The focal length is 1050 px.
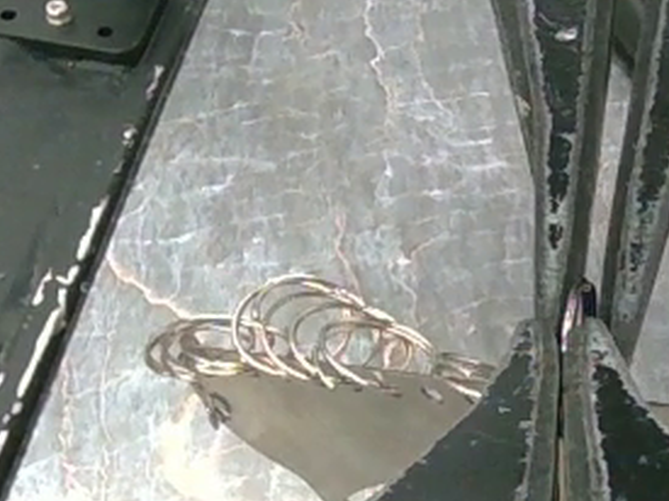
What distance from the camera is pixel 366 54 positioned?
1.557 feet

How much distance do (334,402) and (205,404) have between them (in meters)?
0.044

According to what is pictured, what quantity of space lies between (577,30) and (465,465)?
0.066m

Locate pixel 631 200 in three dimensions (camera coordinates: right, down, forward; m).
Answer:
(0.041, -0.007, 0.139)

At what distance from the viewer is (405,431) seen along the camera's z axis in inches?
14.76

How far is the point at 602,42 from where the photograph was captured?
0.134m

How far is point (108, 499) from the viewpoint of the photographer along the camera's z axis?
367 mm

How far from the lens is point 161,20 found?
48.4 cm

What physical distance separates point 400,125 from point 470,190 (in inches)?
1.76

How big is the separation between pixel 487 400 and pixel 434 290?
0.978 feet

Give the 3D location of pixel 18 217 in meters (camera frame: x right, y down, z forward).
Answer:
(-0.113, -0.013, 0.427)

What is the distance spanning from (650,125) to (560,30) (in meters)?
0.017

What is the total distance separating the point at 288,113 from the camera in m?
0.456

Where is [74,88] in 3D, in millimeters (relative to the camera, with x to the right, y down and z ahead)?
(-102, -67, 462)

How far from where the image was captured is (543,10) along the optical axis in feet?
0.440

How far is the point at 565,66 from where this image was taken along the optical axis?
0.135m

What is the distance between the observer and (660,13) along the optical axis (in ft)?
0.428
